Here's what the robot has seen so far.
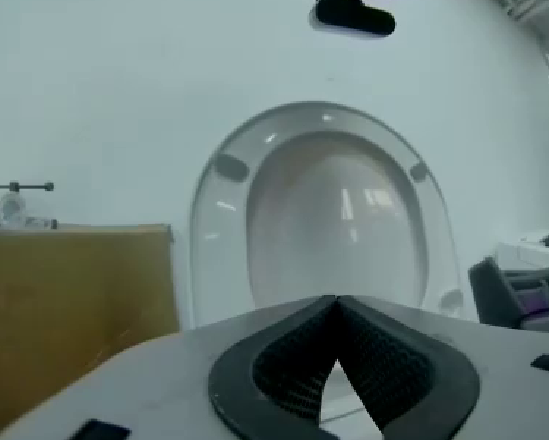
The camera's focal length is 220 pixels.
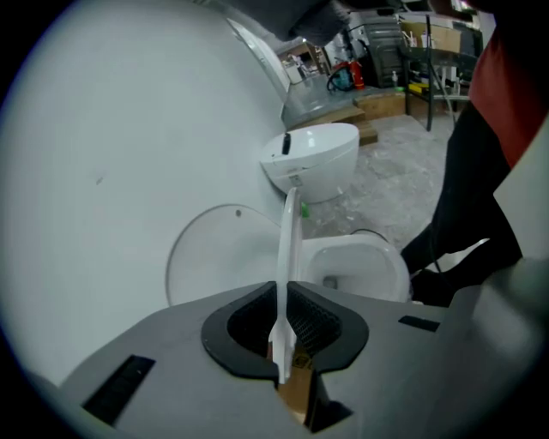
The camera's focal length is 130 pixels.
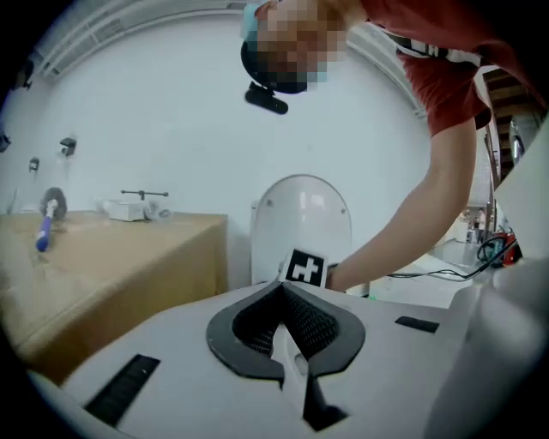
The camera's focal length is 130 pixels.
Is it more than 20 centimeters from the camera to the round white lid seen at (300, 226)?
Yes
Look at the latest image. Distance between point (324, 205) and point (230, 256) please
45.6 centimeters
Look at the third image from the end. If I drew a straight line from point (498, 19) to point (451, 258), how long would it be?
227.2 centimeters
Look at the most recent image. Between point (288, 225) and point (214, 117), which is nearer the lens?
Point (288, 225)
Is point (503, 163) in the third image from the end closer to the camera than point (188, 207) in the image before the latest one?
No
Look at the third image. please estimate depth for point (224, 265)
47.2 centimeters
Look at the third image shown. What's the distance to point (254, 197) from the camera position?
57.0 centimeters
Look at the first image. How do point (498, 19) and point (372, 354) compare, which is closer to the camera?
Point (372, 354)
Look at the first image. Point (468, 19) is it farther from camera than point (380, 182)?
Yes
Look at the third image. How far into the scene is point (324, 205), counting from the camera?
42.5 centimeters
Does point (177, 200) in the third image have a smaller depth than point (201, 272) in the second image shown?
No
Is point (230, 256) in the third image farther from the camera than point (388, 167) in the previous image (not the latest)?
No
